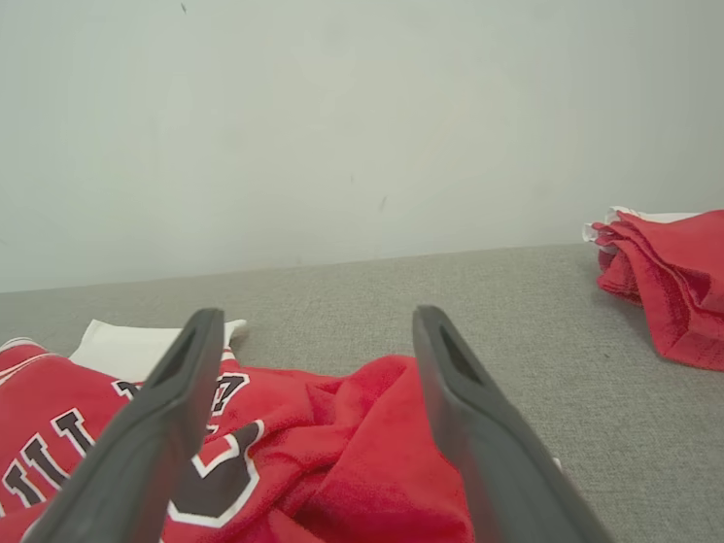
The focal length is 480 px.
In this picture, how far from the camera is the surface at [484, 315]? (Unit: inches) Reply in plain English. From where the picture was taken, the surface at [484, 315] is about 12.3 inches away.
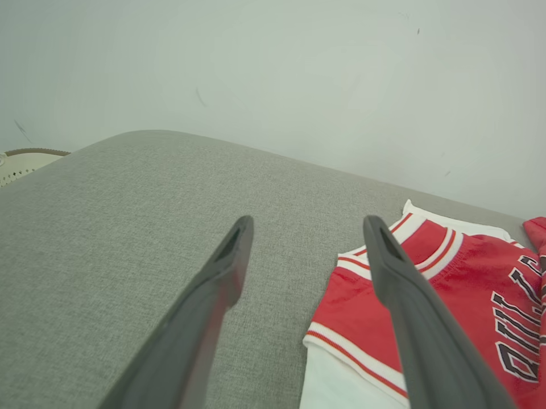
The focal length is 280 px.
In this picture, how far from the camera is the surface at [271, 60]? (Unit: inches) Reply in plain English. From where the picture was taken, the surface at [271, 60] is about 20.8 inches away.
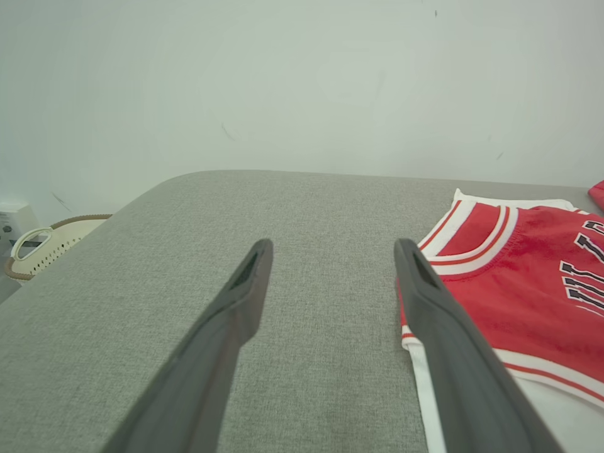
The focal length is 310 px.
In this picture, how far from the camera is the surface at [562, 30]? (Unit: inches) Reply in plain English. From where the picture was taken, the surface at [562, 30] is about 18.4 inches away.
